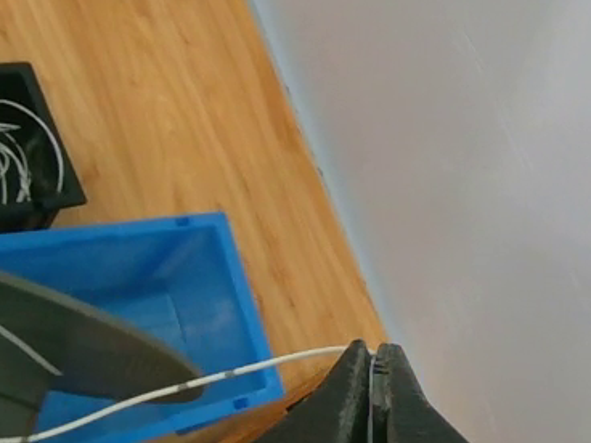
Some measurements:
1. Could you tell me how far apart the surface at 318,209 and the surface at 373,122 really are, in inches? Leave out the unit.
4.4
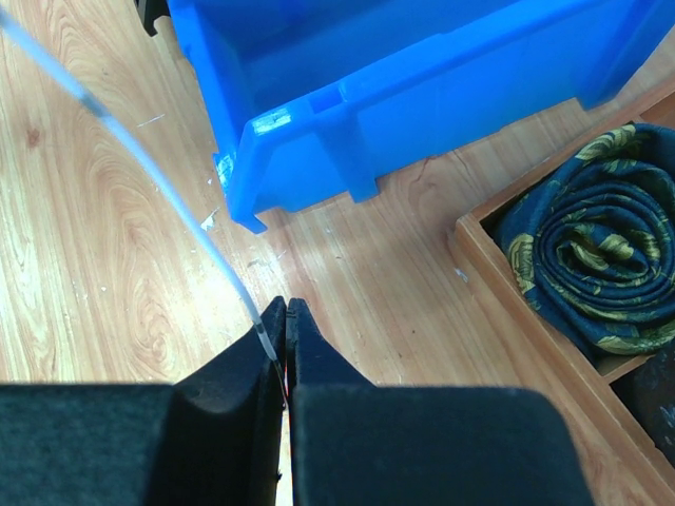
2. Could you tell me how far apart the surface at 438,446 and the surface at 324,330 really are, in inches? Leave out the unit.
9.3
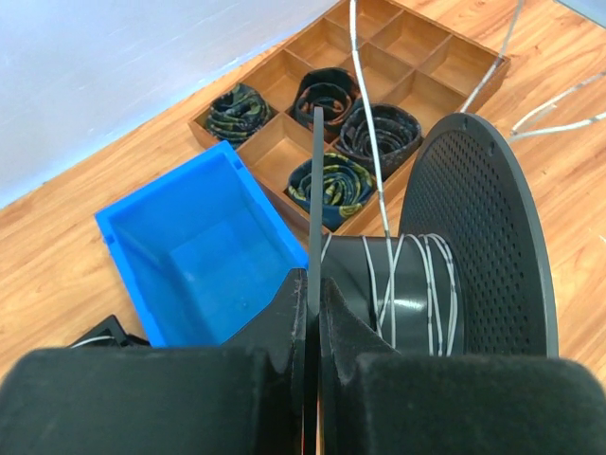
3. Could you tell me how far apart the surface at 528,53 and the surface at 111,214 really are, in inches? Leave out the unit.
23.7
